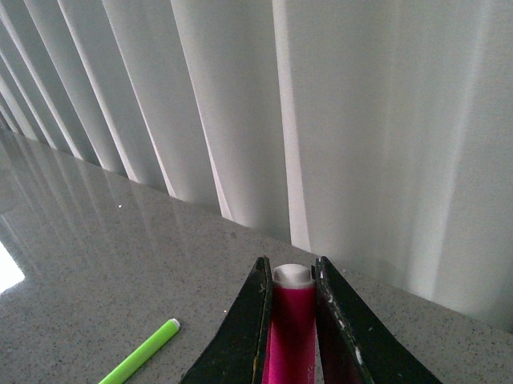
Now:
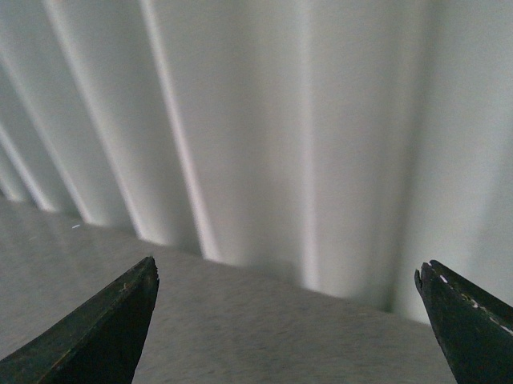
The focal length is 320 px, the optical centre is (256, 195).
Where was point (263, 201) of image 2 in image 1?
[370, 186]
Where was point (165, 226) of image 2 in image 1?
[250, 206]
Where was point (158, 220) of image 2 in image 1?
[244, 199]
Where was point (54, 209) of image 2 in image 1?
[139, 180]
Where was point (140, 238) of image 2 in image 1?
[222, 216]
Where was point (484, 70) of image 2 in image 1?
out of view
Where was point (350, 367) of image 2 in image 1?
out of view
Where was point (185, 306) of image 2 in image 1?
hidden
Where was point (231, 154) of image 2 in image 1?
[343, 127]
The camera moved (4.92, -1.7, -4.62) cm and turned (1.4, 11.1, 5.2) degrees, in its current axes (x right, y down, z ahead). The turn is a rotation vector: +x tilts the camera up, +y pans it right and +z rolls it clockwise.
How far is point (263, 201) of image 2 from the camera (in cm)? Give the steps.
Match in image 1: (370, 186)
Lens distortion: small
With the camera's turn undone = (370, 186) rotated by (-1.4, -11.1, -5.2) degrees = (303, 187)
Disparity in x = 303 - 263 = 40 px
Pixels from centre = 303 - 256 = 47 px
Depth = (focal length × move right - pixels from centre × move ahead) / disparity = (320 × 4.92 - 47 × (-4.62)) / 40 = (1574.4 - (-217.14)) / 40 = 1791.54 / 40 = 44.8 cm
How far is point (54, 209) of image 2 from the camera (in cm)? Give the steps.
Match in image 1: (139, 180)
Lens distortion: small
With the camera's turn undone = (139, 180) rotated by (-1.4, -11.1, -5.2) degrees = (62, 201)
Disparity in x = 62 - 54 = 8 px, too small to triangulate
Depth ≈ 67.4 cm
